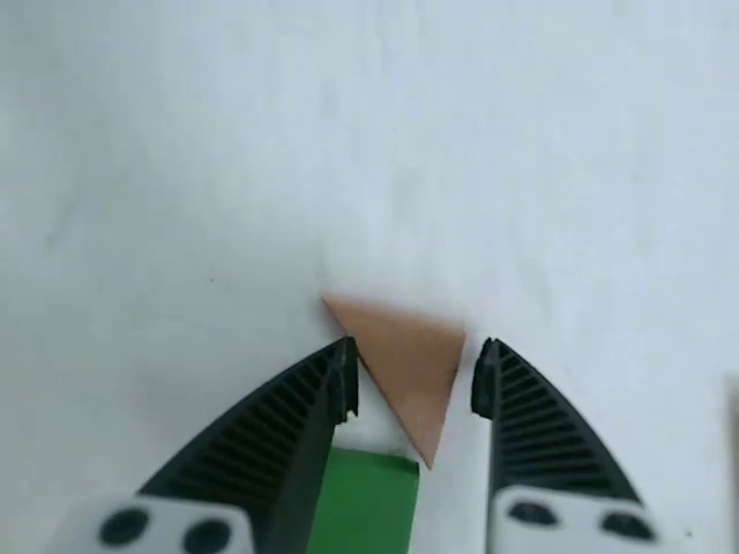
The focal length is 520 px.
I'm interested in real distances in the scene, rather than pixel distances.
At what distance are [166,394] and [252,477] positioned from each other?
5.7cm

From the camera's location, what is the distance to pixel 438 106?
0.12 meters

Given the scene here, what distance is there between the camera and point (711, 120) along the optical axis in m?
0.12

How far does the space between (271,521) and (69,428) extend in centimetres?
8.5

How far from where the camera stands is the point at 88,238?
126 millimetres

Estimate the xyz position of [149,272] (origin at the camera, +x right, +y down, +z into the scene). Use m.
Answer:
(-0.056, -0.001, 0.127)

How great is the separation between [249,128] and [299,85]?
0.049 ft

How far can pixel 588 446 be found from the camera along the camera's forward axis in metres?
0.09

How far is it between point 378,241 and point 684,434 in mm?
91

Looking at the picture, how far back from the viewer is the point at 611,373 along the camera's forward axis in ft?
0.42

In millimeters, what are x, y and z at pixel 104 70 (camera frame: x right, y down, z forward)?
(-63, -47, 119)

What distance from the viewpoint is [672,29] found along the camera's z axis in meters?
0.12

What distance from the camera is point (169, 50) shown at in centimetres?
11.8

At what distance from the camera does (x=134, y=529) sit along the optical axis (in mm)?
73

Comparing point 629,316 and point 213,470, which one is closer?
point 213,470

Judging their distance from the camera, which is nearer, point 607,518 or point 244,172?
point 607,518

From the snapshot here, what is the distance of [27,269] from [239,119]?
0.211ft

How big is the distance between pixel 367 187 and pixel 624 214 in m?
0.06

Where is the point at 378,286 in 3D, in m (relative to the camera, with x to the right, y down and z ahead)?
(-0.001, 0.002, 0.127)

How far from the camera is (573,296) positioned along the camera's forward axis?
0.13 m

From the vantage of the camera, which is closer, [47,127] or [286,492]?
[286,492]
